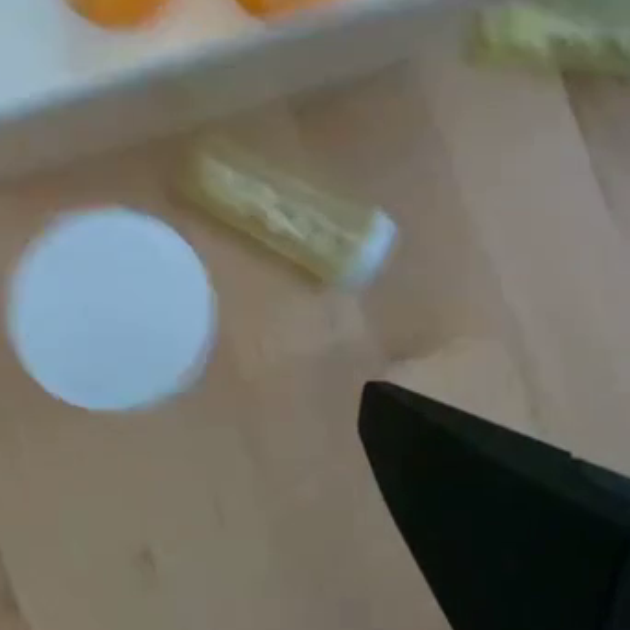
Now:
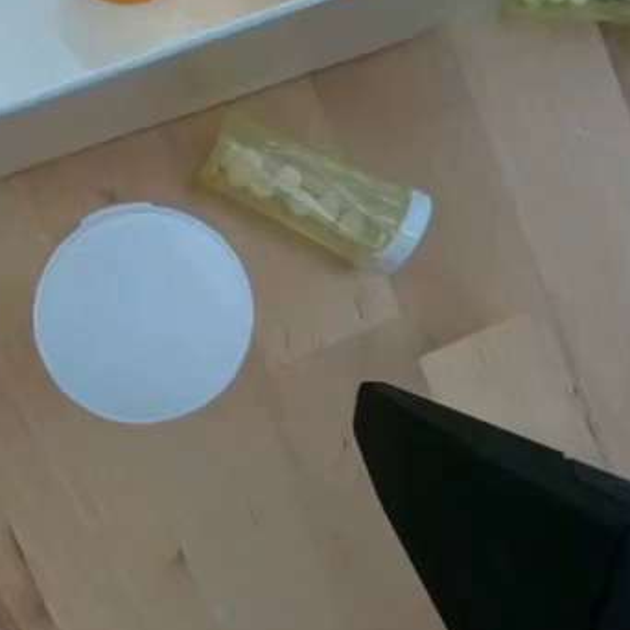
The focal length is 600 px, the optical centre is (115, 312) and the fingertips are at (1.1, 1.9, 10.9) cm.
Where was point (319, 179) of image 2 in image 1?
[292, 200]
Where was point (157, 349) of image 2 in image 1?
[122, 339]
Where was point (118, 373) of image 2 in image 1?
[85, 360]
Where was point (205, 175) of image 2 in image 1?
[187, 192]
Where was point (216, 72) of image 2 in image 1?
[198, 94]
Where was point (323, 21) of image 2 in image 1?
[300, 51]
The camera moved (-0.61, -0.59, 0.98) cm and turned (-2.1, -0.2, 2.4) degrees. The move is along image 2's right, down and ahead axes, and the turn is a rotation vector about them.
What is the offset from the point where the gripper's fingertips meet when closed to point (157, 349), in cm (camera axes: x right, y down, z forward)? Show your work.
Match in image 1: (122, 339)
Lens distortion: small
Without the rotation = (122, 339) rotated by (2.1, 0.2, -2.4) degrees = (125, 317)
Disparity in x = 125 - 157 = -32 px
Pixels from centre = 125 - 115 = 10 px
Depth = (focal length · move right - pixels from centre · move ahead) / disparity = (600 · (-0.61) - 10 · 0.98) / (-32) = (-366 - 9.8) / (-32) = -375.8 / (-32) = 11.7 cm
Right of the camera = (x - centre x) · depth / focal length = (157 - 115) · 11.7 / 600 = 0.8 cm
Down from the camera = (y - centre y) · depth / focal length = (349 - 312) · 11.7 / 600 = 0.7 cm
Offset = (right, down, depth) - fingertips = (0.8, 0.7, 11.7) - (1.1, 1.9, 10.9) = (-0.3, -1.2, 0.8) cm
Would the fingertips close on that exact spot? maybe
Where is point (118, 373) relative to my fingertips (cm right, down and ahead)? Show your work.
Match in image 1: (85, 360)
Lens distortion: small
Without the rotation = (85, 360) rotated by (2.1, 0.2, -2.4) degrees = (89, 339)
Disparity in y = 339 - 373 = -34 px
Pixels from centre = 339 - 312 = 27 px
Depth = (focal length · move down - pixels from centre · move ahead) / disparity = (600 · (-0.59) - 27 · 0.98) / (-34) = (-354 - 26.46) / (-34) = -380.46 / (-34) = 11.2 cm
Right of the camera = (x - centre x) · depth / focal length = (118 - 115) · 11.2 / 600 = 0.1 cm
Down from the camera = (y - centre y) · depth / focal length = (373 - 312) · 11.2 / 600 = 1.1 cm
Offset = (right, down, depth) - fingertips = (0.1, 1.1, 11.2) - (1.1, 1.9, 10.9) = (-1.0, -0.8, 0.3) cm
Would the fingertips close on that exact spot? maybe
